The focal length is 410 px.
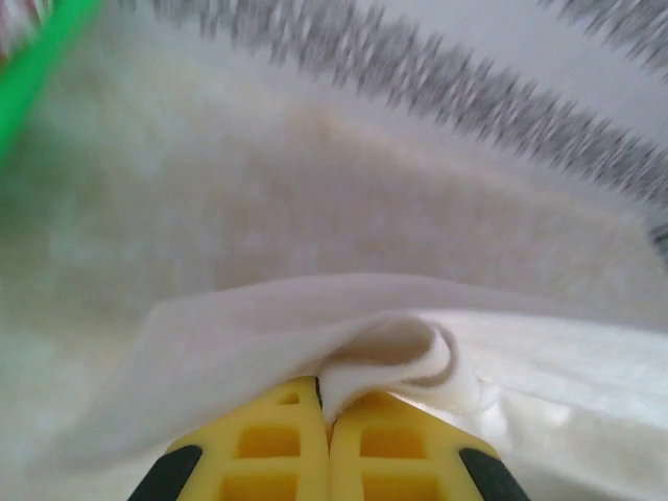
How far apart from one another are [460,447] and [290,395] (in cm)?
3.5

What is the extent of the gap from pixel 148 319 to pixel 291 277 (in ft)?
0.33

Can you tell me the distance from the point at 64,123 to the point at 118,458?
0.698ft

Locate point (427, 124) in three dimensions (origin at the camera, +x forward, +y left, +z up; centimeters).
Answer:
(42.9, -10.5, 13.5)

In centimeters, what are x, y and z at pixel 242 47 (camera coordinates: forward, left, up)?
(34.2, 7.1, 17.3)

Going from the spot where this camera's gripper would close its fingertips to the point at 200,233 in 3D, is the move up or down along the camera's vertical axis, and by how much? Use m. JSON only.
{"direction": "up", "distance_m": 0.048}

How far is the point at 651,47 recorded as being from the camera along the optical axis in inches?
14.55

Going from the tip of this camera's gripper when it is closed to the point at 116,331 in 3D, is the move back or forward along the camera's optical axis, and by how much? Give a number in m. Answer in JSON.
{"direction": "forward", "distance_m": 0.132}

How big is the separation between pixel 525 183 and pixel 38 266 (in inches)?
19.99

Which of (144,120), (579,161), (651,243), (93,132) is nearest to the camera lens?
(93,132)

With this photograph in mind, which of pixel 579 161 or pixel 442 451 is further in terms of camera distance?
pixel 579 161

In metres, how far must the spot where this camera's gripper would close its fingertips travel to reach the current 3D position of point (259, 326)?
0.18

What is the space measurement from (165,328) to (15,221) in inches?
4.03

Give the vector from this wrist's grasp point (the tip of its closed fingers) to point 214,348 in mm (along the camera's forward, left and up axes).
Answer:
(151, 68, -22)

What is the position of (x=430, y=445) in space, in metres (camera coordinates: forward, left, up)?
(0.065, -0.017, -0.031)

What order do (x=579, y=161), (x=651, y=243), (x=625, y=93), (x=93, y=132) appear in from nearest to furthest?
1. (x=93, y=132)
2. (x=625, y=93)
3. (x=579, y=161)
4. (x=651, y=243)

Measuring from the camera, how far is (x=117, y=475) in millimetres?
195

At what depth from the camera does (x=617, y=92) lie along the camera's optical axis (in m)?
0.41

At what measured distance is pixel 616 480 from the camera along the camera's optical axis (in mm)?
295

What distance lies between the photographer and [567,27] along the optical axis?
34.7 cm

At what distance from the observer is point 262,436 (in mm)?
73

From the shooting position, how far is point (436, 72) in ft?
1.24

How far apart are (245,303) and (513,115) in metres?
0.34

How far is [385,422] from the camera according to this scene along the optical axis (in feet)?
0.24

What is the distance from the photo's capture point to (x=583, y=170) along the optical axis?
1.681 feet

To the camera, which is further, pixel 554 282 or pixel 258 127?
pixel 554 282

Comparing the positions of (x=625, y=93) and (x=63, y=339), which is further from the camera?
(x=625, y=93)
